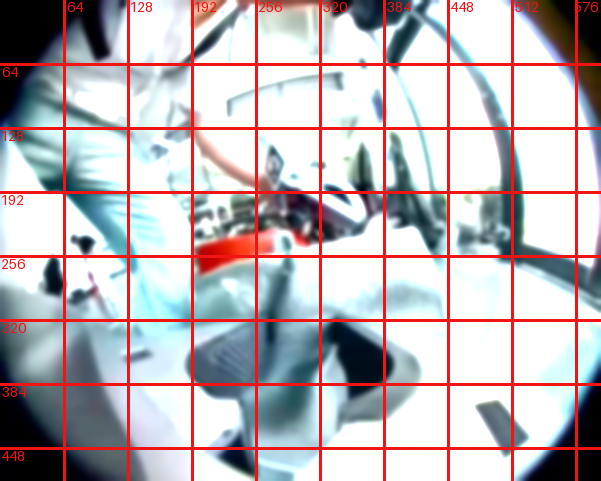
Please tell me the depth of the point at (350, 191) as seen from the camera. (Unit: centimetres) 21.2 cm.
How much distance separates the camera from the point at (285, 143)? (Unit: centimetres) 20.6 cm.
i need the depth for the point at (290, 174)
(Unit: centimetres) 20.5 cm.
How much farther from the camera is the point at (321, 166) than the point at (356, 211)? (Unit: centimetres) 3.5 cm.
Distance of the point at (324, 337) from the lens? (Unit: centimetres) 9.2 cm.
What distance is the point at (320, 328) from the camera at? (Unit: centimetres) 9.3 cm.
